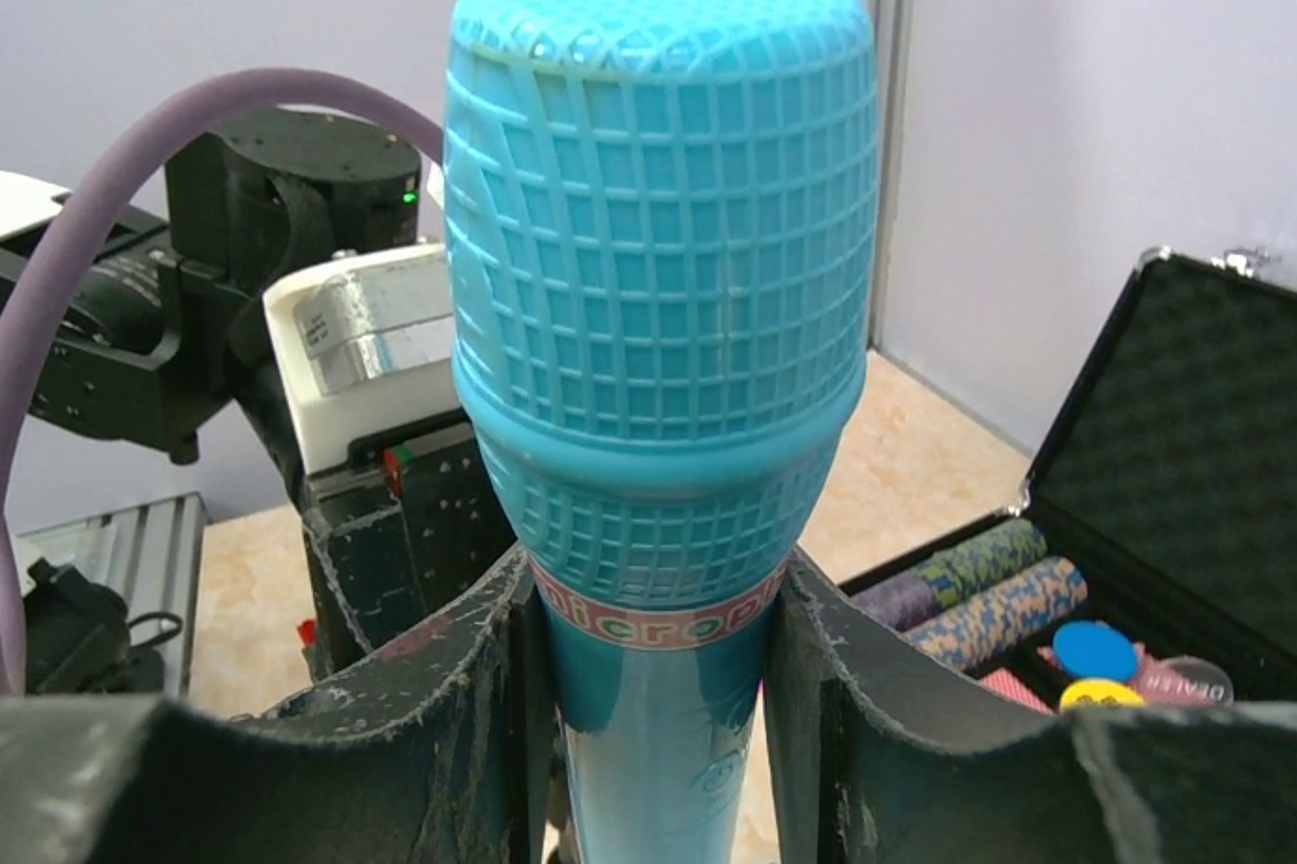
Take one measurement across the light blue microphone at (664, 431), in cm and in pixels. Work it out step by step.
Physical size ≈ 3.7 cm
Edges: (477, 431), (842, 431)
Size in the image = 842 - 477 = 365 px
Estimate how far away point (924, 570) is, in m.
0.56
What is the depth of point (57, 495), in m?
0.69
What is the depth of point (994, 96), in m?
0.72
